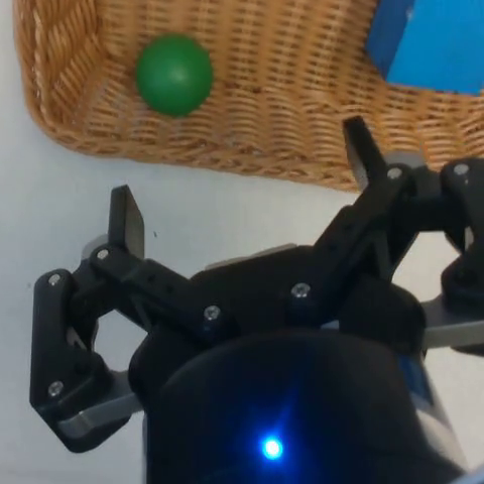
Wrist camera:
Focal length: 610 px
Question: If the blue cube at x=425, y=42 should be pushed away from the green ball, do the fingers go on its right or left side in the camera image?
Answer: Left

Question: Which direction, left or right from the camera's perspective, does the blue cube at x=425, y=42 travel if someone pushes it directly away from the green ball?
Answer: Right

